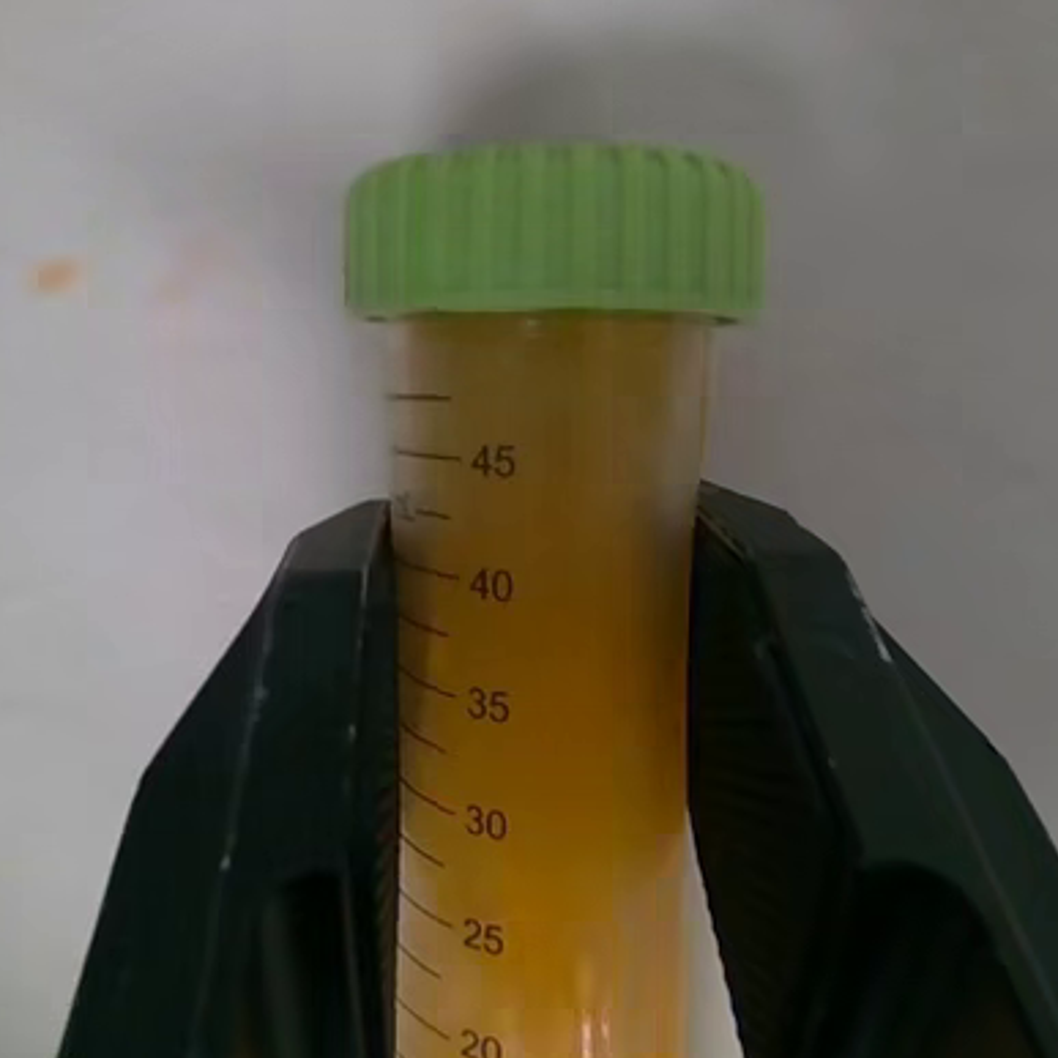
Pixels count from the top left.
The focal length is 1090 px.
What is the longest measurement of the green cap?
3 cm
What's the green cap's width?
1 cm
